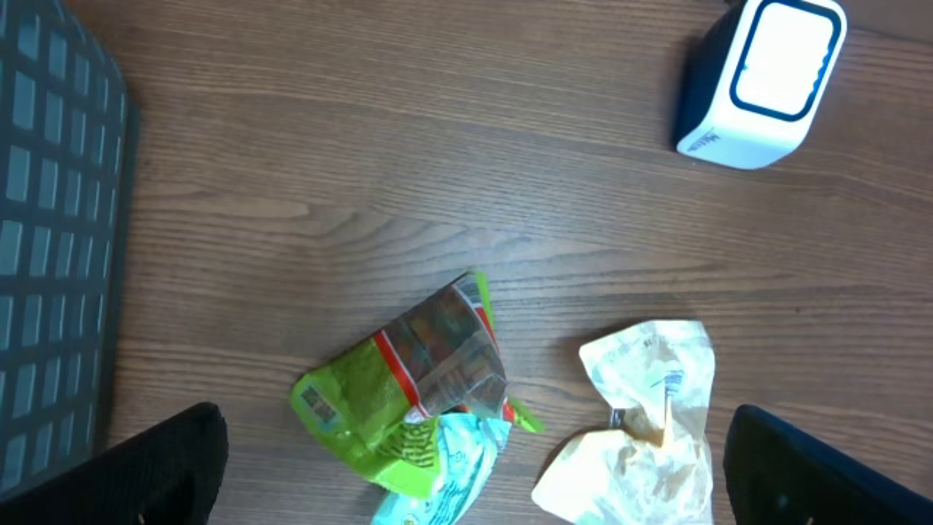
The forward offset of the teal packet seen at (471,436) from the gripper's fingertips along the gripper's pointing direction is 18 centimetres.
